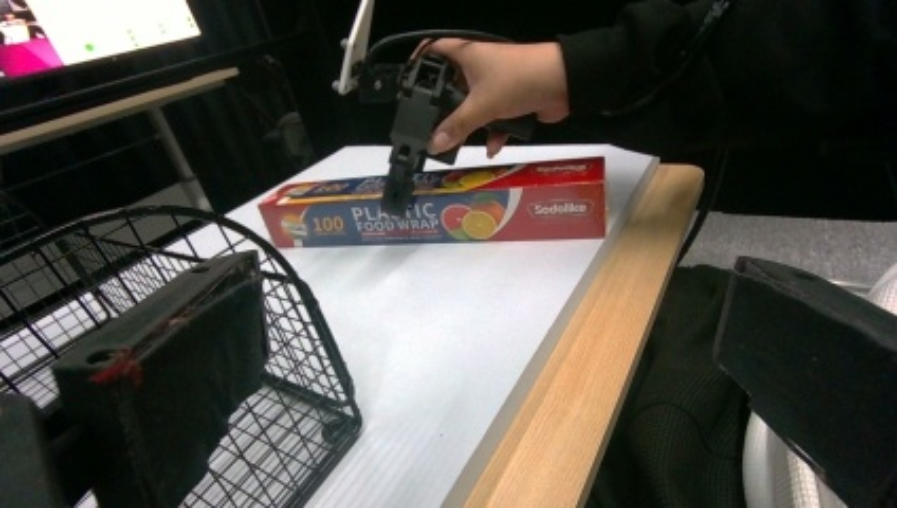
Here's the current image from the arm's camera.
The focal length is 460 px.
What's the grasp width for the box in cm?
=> 6.6
